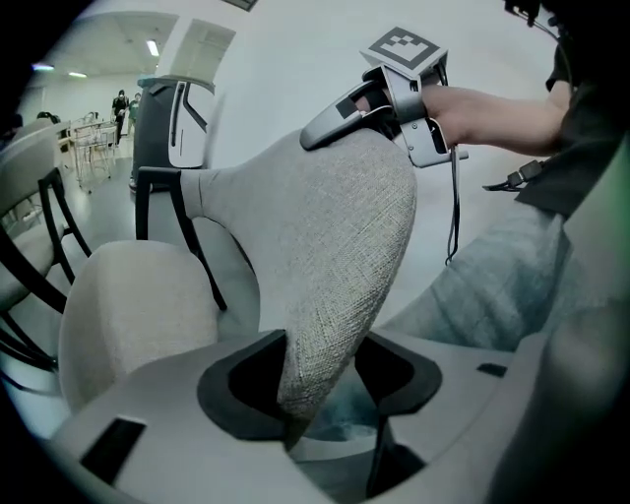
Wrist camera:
The point at x=257, y=120 appears at a camera distance of 62.9 centimeters.
The real-world distance between the point at x=309, y=126 and the point at x=295, y=121 is approximately 53.1 centimeters.
Between the point at x=219, y=151 and the point at x=309, y=126, the greater distance from the camera belongs to the point at x=219, y=151.
The nearer to the camera, of the point at x=329, y=135 and the point at x=295, y=121, is the point at x=329, y=135.
The picture puts the point at x=314, y=137 at a depth of 13.6 centimeters.
Seen from the camera, the point at x=323, y=138 lies at a depth of 13.2 centimeters.
Measured in 3D, the distance from the point at x=314, y=137 to the point at x=329, y=135 is 1.7 centimeters.
As the crow flies, the point at x=257, y=120 to the point at x=323, y=138 is 86.3 centimeters.
